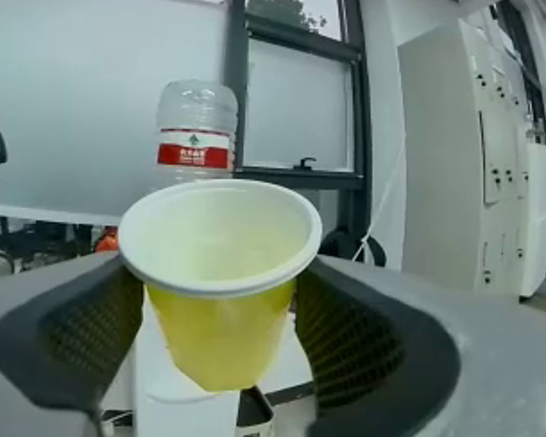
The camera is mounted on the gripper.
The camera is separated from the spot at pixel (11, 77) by 738 mm.
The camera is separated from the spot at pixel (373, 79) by 1466 mm.
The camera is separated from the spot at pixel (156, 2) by 965 mm.
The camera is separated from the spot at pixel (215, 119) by 660 mm.
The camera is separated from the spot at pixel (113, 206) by 1062 mm.
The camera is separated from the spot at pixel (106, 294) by 84 mm.
